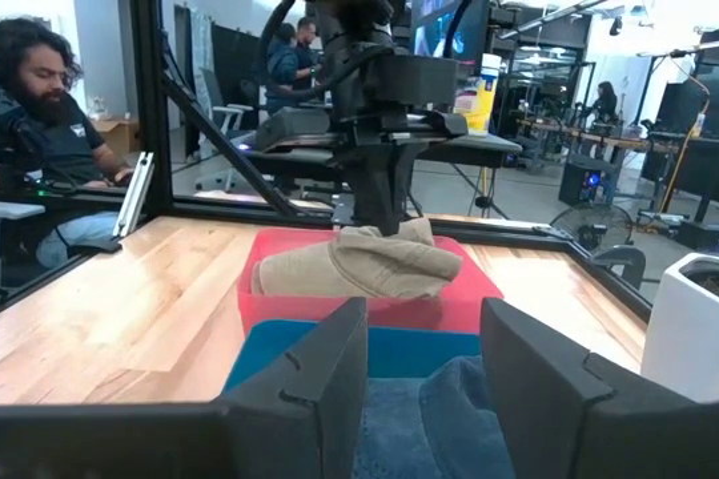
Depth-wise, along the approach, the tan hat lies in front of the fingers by 29.1 cm.
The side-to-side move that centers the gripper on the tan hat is 3.0 cm left.
